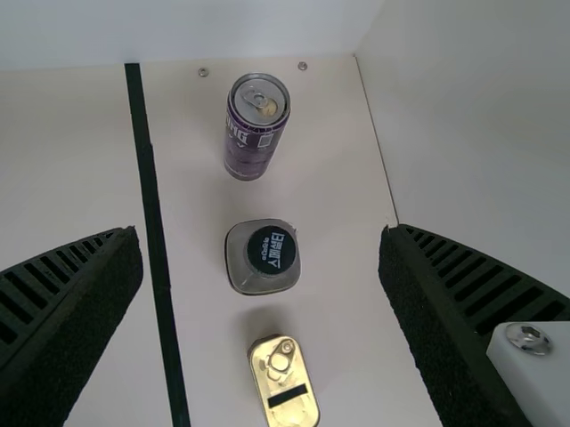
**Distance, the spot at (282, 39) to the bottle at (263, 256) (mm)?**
333 millimetres

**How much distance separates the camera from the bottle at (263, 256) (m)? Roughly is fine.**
0.27 metres

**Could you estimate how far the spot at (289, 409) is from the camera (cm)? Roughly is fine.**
35 centimetres

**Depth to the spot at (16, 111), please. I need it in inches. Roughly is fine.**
16 inches

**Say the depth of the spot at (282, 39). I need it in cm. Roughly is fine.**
47 centimetres

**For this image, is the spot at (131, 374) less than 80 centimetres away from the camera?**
yes

